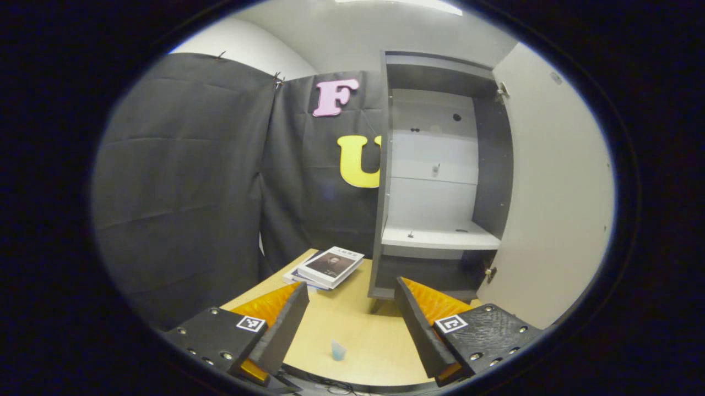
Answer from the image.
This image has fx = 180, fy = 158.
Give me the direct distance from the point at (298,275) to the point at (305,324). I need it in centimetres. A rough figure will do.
25 centimetres

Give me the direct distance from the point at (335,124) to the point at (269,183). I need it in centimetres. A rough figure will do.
59 centimetres

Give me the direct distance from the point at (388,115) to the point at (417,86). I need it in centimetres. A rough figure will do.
41 centimetres

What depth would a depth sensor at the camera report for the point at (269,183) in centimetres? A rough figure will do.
103 centimetres

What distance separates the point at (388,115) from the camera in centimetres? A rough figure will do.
38 centimetres

